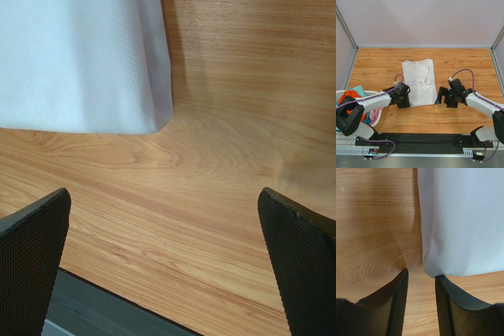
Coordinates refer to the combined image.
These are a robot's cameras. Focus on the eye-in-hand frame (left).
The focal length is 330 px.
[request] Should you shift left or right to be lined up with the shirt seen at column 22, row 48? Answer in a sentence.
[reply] To center on the shirt seen at column 22, row 48, the arm must translate left.
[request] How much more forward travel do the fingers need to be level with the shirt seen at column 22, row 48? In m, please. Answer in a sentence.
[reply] The gripper's remaining advance to be level with the shirt seen at column 22, row 48 is 0.057 m.
